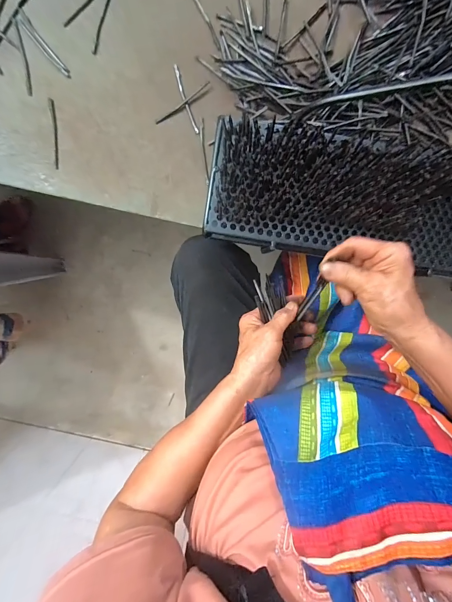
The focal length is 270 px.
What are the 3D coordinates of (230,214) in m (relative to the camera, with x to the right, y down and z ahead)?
(0.006, -0.109, 0.340)

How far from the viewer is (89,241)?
0.91 metres

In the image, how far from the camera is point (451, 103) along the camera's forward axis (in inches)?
15.61

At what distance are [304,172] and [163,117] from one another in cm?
22.9

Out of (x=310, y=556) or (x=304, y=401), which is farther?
(x=304, y=401)

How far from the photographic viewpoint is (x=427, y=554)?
13.2 cm

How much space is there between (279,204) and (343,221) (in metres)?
0.09

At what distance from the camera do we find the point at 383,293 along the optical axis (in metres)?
0.26

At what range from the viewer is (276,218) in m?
0.34

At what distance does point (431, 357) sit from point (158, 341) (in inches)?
34.39

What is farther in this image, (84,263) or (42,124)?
(84,263)

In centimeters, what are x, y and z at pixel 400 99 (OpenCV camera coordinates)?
(24.8, -28.6, 38.5)

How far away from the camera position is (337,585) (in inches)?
6.16

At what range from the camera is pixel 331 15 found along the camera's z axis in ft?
1.27

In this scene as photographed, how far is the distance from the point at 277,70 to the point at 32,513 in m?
1.16

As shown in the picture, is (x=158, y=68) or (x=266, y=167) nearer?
(x=266, y=167)

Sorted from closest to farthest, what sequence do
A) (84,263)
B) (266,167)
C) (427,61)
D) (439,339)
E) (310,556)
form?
(310,556) → (439,339) → (266,167) → (427,61) → (84,263)

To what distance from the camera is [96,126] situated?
0.40 metres

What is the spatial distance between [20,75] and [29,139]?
86 mm

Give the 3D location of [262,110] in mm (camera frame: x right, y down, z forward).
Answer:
(53, -278, 395)

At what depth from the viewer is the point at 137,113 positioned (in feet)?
1.32

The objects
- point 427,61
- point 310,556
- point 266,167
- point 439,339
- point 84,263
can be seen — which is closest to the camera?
point 310,556

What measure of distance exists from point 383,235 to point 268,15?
1.166 ft
